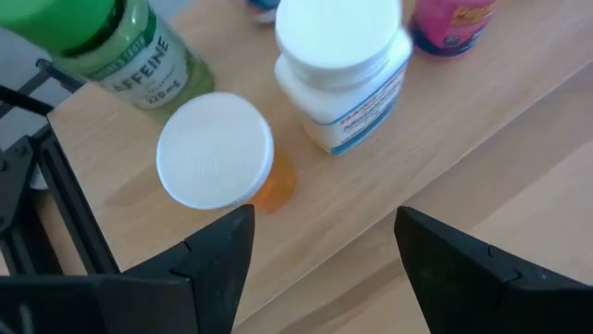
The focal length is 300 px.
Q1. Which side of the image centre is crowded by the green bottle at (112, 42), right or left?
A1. Left.

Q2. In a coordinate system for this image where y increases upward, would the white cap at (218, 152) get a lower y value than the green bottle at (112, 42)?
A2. Yes.

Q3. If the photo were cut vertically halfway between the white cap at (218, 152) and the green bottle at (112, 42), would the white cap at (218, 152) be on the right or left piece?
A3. Right.

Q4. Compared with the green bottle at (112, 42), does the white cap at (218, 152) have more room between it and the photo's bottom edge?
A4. No.

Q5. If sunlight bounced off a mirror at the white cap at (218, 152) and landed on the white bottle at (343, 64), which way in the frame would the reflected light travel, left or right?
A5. Right.

